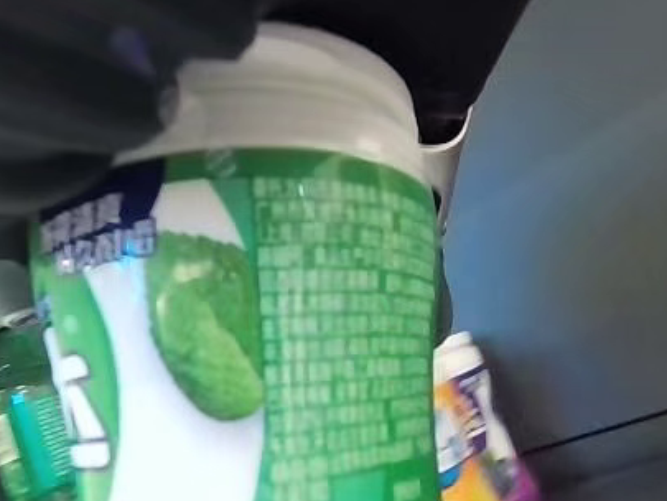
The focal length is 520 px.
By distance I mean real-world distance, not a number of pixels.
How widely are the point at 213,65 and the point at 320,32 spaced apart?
14 millimetres

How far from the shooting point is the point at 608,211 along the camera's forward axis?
0.280 metres

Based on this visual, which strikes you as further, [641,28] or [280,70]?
[641,28]

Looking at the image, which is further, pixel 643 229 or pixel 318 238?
pixel 643 229

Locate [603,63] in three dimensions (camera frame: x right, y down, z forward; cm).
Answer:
(13.8, -9.5, 27.6)

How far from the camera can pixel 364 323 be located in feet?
0.214

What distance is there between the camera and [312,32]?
0.065 metres

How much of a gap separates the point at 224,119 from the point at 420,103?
3.4 centimetres

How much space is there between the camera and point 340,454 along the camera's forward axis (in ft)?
0.199

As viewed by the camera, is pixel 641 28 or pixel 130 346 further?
pixel 641 28

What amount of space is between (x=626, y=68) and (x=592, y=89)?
0.017 metres

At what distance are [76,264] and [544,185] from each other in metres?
0.277

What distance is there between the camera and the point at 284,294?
0.062 metres

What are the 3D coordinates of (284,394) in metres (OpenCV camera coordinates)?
(-0.006, 0.017, 0.060)

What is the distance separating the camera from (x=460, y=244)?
319 millimetres

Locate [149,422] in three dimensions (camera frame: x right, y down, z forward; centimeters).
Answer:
(-2.2, 2.1, 6.1)

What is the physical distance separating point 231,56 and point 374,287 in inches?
1.27

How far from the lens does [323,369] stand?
2.44 inches

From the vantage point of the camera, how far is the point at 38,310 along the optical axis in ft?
0.227

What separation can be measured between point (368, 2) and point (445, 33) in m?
0.013

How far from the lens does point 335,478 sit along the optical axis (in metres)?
0.060
